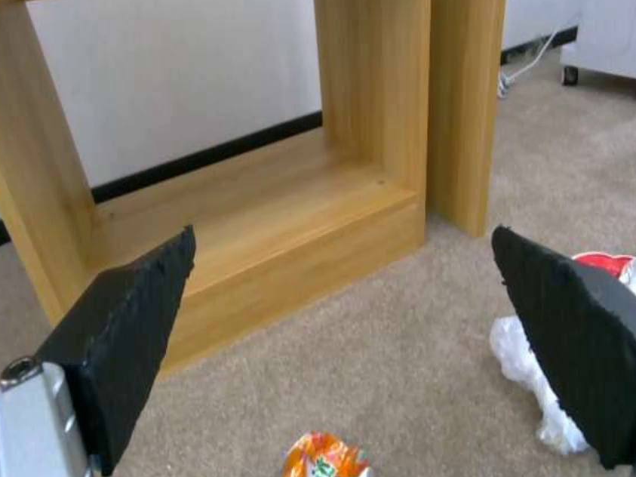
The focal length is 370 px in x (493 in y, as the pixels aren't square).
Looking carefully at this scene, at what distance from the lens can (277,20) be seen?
1033 mm

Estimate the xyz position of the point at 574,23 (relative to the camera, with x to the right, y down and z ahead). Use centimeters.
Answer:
(112.1, -70.4, 159.5)

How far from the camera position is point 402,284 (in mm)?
611

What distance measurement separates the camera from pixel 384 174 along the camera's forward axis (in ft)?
2.274

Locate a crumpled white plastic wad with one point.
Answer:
(533, 375)

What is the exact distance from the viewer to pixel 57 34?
83.7 centimetres

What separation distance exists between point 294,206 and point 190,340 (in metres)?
0.243

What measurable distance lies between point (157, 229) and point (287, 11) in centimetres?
63.7

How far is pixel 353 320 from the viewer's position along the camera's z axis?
0.570 metres

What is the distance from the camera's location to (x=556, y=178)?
0.791m

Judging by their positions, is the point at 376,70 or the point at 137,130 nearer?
the point at 376,70

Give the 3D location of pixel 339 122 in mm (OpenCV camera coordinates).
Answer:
(49, -200, 842)

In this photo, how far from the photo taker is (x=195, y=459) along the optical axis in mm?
443

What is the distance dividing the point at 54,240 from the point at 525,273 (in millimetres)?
562

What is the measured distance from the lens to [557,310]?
0.093 metres

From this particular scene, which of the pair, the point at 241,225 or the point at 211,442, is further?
the point at 241,225

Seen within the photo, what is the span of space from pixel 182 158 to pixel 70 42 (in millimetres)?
322

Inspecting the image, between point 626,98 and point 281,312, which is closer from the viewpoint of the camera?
point 281,312
